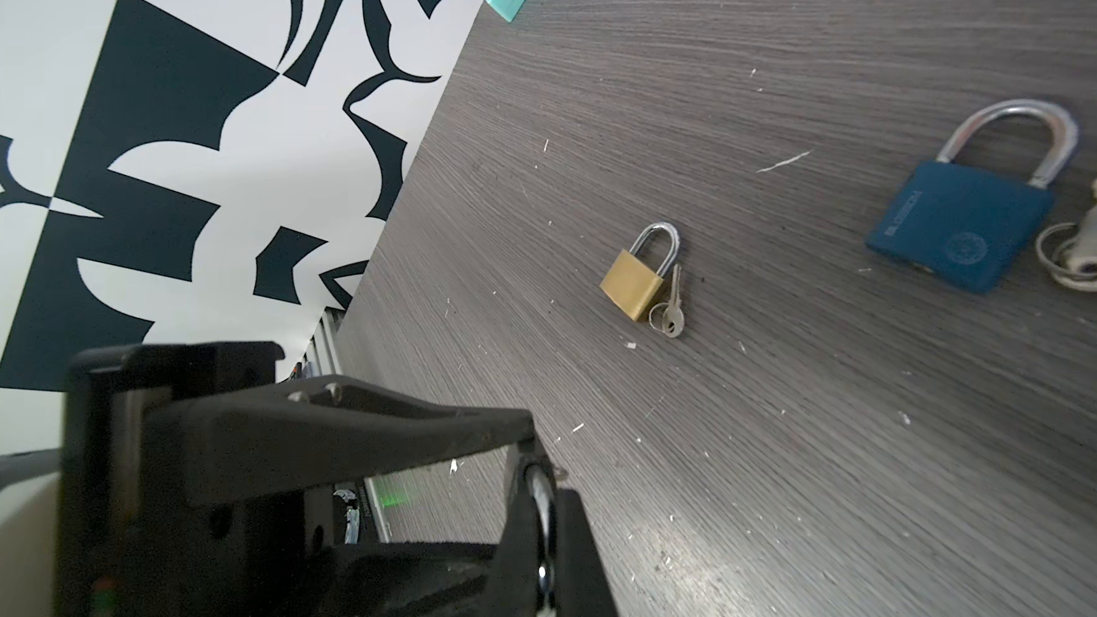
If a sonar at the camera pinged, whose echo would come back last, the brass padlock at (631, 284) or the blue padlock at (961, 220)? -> The brass padlock.
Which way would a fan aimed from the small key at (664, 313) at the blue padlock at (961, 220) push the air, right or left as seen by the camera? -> Right.
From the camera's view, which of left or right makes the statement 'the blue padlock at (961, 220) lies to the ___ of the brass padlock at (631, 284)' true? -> Right.
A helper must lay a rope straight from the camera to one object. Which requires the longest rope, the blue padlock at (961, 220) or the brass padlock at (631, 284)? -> The brass padlock.
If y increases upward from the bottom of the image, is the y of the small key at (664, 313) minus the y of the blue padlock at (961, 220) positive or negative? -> Negative.
